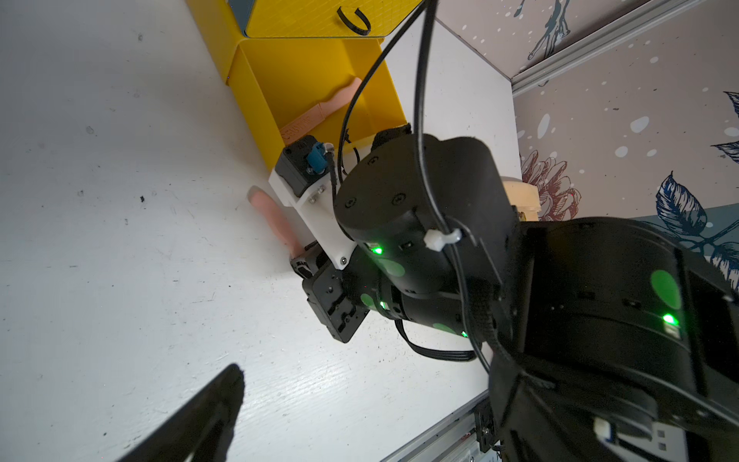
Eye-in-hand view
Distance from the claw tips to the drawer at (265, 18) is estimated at 9.5 in.
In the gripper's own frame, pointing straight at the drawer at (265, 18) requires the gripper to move up.
